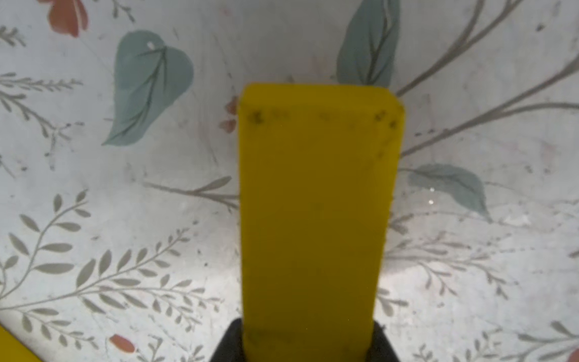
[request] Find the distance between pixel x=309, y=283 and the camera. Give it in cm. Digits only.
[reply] 7.7
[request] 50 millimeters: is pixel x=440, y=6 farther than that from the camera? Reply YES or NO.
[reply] YES
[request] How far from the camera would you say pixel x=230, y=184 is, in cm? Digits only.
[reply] 10.0
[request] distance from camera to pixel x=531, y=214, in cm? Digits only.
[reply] 9.5
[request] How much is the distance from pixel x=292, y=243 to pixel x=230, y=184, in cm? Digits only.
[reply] 3.4
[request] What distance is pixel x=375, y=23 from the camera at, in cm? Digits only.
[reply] 7.8
